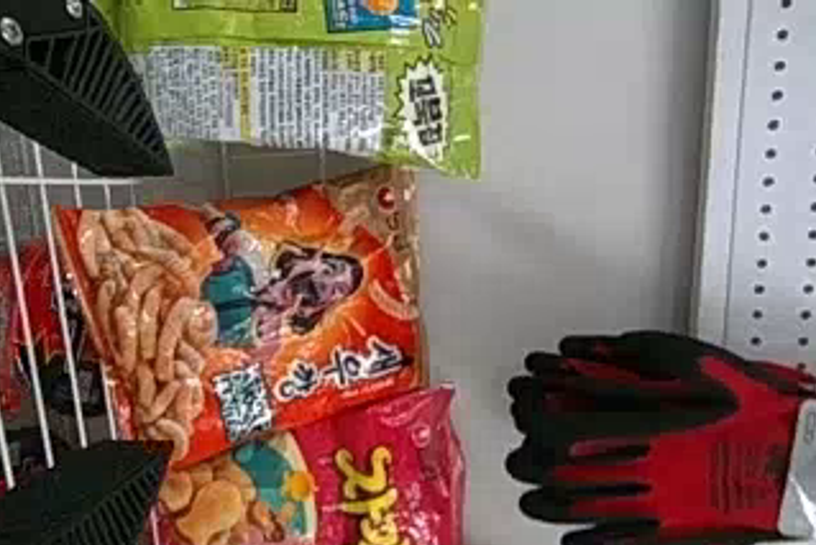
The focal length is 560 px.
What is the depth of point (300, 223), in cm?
34.8
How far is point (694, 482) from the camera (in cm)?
29.6
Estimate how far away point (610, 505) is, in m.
0.30
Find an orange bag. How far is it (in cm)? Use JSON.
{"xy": [251, 292], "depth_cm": 33.1}
